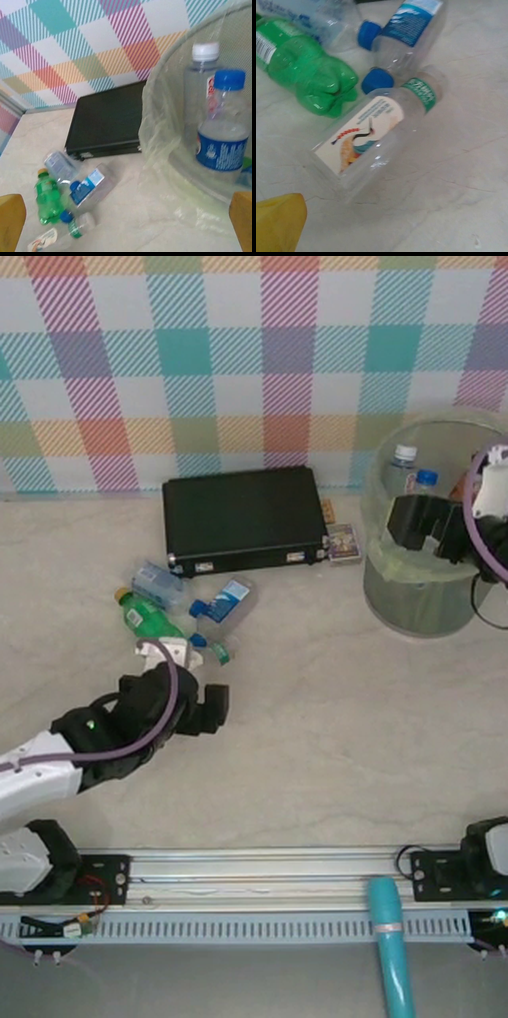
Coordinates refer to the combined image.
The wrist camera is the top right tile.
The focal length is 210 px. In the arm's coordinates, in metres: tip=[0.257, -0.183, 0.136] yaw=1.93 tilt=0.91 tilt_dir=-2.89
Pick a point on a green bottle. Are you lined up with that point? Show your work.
Green bottle: pixel (299, 65)
Spot straight below the gripper: (391, 215)
Gap right in the image ≈ -0.092 m
Gap up in the image ≈ 0.125 m
Image right, in the arm's axes = (cos(yaw), sin(yaw)) = (cos(1.93), sin(1.93)) = (-0.352, 0.936)
Image up, in the arm's axes = (-sin(yaw), cos(yaw)) = (-0.936, -0.352)
Move = gap right × image right + gap up × image up = -0.092 × (-0.352, 0.936) + 0.125 × (-0.936, -0.352) = (-0.085, -0.130) m
Target = tip + move = (0.257, -0.183) + (-0.085, -0.130) = (0.172, -0.313) m
Distance to move = √((-0.085)² + (-0.130)²) = 0.155 m
Lined up (within 0.02 m)? 0.155 ≥ 0.02, so no
